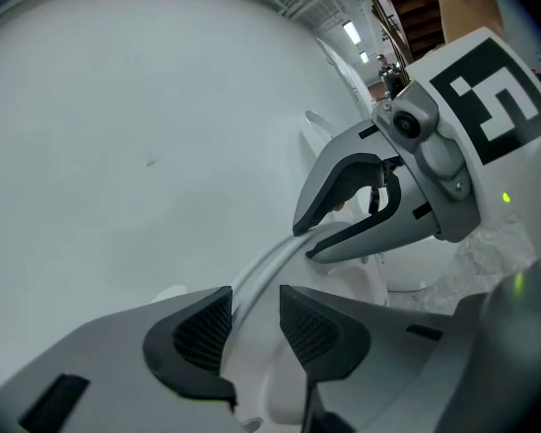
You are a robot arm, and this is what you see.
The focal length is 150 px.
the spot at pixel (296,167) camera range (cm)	60.8
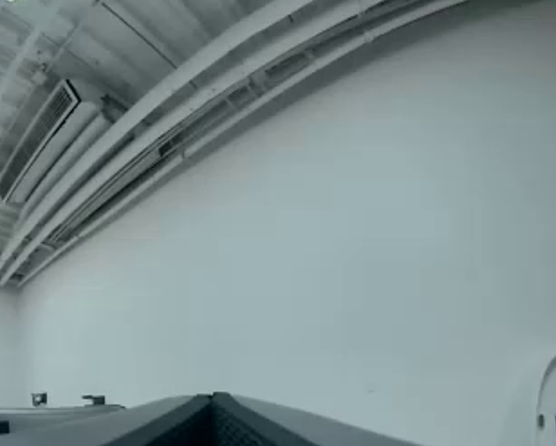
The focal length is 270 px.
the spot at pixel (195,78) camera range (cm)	156.8
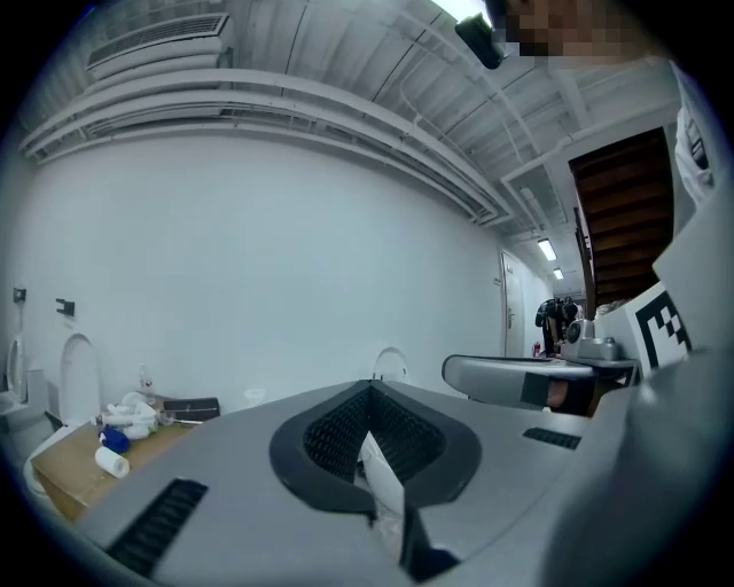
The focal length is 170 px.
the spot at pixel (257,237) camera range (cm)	88.9
